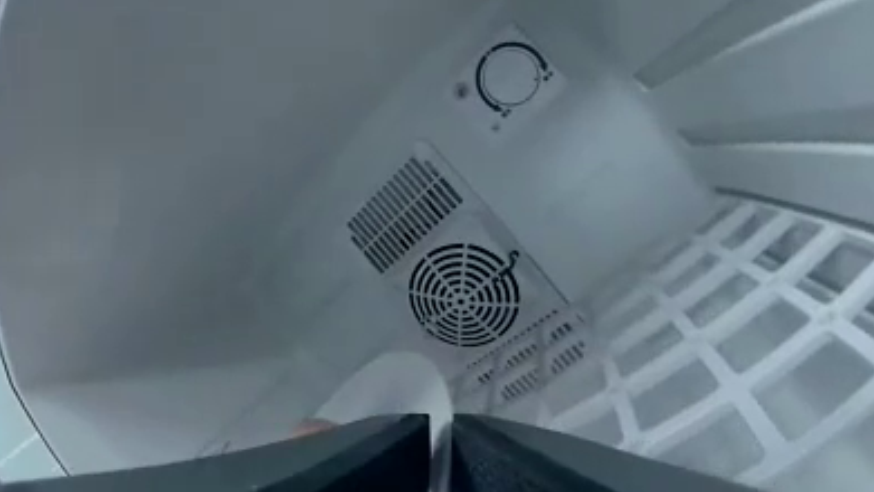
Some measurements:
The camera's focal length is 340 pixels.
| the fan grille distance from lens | 245 mm |
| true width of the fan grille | 84 mm |
